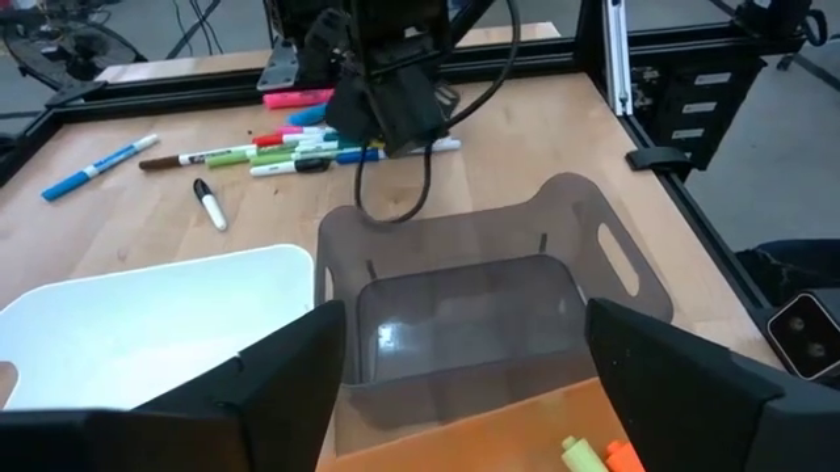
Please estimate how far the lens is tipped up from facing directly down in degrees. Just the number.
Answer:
43
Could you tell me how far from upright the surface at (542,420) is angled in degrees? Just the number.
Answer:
5
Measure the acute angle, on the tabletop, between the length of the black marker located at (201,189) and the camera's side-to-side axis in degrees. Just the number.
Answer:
52
